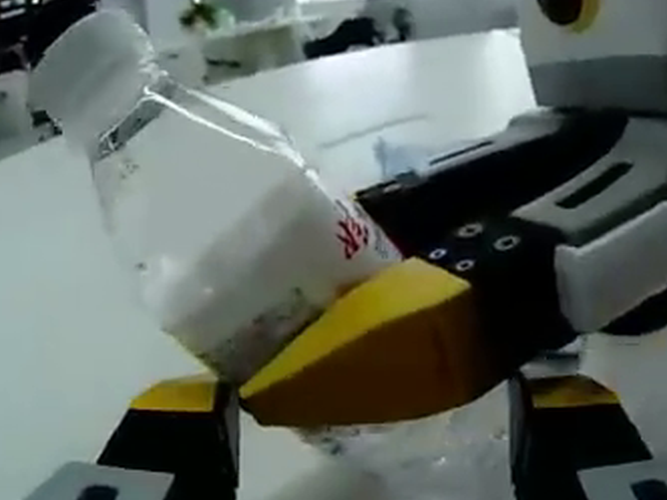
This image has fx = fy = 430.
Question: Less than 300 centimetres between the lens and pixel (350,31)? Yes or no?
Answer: Yes.

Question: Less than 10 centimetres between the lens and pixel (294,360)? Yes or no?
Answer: Yes.

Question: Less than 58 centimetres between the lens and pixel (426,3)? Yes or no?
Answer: No.

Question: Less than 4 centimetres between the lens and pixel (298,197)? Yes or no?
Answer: No.

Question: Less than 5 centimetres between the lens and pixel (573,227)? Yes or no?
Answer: No.

